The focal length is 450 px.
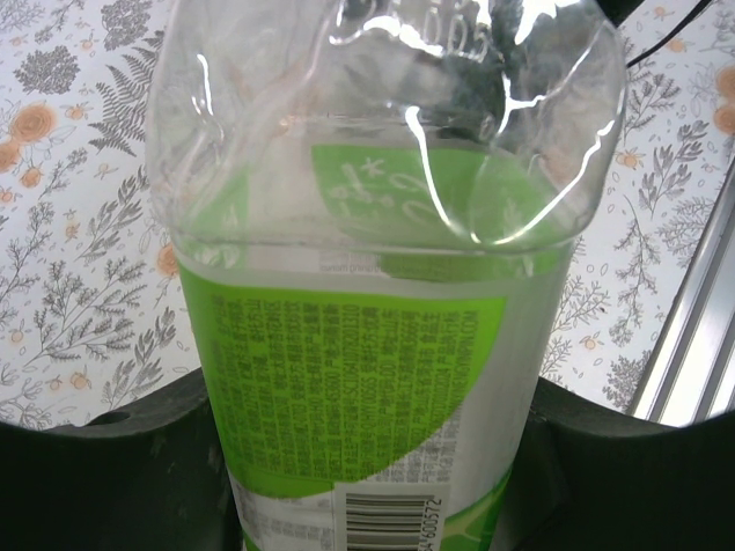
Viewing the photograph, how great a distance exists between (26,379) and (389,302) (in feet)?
1.389

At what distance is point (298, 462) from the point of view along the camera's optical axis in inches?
1.95

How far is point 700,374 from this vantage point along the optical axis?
34.8 cm

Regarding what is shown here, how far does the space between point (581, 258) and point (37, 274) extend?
18.03 inches

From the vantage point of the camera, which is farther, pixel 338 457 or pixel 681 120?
pixel 681 120

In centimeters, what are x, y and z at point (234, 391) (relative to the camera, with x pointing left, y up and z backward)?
(1.4, -1.2, -4.8)

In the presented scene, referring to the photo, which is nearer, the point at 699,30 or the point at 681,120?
the point at 681,120

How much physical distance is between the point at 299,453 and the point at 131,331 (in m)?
0.365

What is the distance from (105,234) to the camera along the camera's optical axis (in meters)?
0.388

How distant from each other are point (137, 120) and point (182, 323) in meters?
0.203

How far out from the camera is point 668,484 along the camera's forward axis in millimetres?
31

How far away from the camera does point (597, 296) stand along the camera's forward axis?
36.6cm

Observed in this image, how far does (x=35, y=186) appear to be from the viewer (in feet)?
1.319

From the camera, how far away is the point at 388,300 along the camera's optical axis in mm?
41

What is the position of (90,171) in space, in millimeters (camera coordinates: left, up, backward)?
(251, 94, -406)

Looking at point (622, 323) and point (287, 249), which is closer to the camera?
point (287, 249)

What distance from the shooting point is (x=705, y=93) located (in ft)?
1.373
